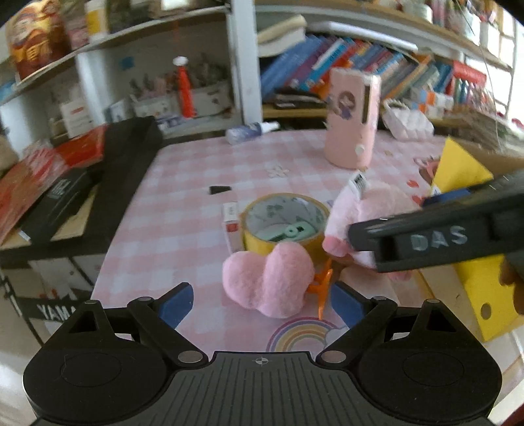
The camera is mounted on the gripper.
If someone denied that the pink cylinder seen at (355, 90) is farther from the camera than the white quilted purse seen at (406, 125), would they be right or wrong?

right

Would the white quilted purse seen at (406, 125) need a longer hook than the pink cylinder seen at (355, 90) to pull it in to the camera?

yes

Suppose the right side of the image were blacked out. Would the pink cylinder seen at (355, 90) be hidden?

yes

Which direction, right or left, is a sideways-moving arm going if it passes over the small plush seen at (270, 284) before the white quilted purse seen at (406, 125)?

right

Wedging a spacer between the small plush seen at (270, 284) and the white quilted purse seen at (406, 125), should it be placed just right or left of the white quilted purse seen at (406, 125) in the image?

left

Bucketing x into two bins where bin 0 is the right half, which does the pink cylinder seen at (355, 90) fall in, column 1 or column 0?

column 0

